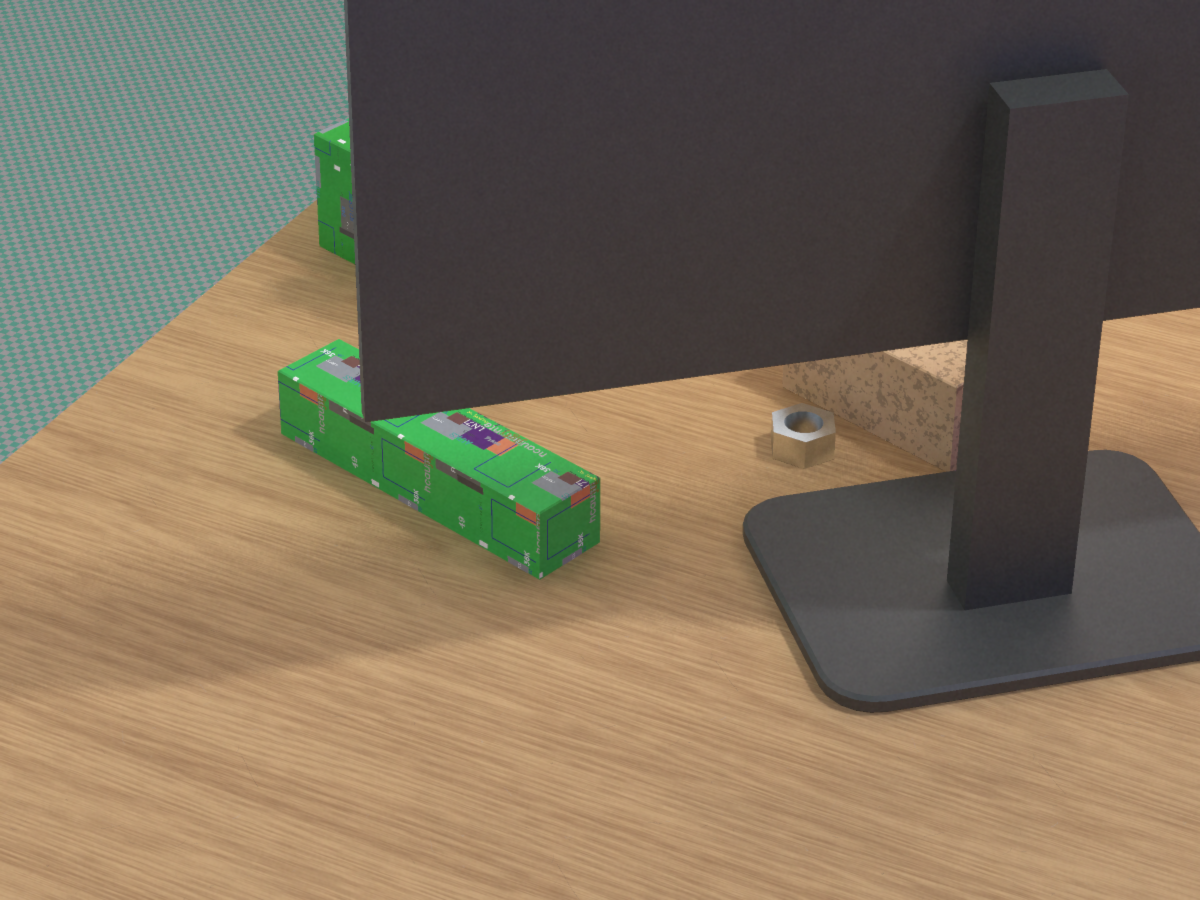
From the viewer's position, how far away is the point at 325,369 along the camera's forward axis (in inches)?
63.08

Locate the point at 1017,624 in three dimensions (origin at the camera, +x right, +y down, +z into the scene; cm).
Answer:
(19.9, 8.3, 147.6)

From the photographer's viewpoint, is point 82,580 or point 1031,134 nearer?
point 1031,134

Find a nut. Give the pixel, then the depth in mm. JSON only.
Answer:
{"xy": [803, 435], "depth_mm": 1597}

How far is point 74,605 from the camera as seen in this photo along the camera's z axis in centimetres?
150.0

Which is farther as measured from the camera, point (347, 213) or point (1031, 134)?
point (347, 213)

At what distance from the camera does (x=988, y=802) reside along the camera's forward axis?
4.539 ft

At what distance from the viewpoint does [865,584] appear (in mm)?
1502

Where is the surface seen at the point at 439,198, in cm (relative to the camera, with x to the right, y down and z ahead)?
(-6.8, -10.7, 131.6)

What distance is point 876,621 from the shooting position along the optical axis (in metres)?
1.477

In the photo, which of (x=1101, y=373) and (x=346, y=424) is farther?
(x=1101, y=373)

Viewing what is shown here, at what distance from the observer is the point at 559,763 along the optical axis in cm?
140.4

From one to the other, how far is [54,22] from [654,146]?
2758mm

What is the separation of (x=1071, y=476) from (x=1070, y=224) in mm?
139

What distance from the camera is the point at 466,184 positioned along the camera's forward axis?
1316mm

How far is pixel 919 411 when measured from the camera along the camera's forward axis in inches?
62.81

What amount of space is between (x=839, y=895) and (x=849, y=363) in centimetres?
37.3

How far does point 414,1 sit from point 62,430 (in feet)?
1.486
